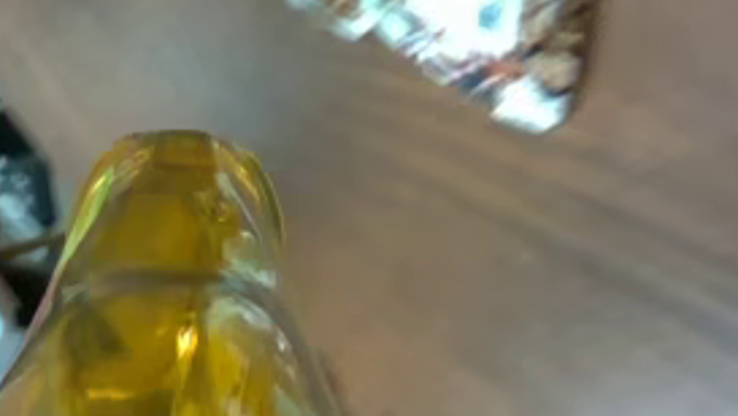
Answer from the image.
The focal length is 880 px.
How far is the spot at pixel (639,344) from where the picture was taken, in millimeters? Leave out the unit.
=> 366
please estimate depth for the spot at pixel (320,349)
(Unit: millimeters) Leave out the unit.
=> 494
Estimate depth: the spot at pixel (482,303). (Unit: millimeters) Leave out the unit.
=> 416
Depth comparison between the spot at pixel (369,366) and the spot at pixel (687,190): which is farther?
=> spot at pixel (369,366)
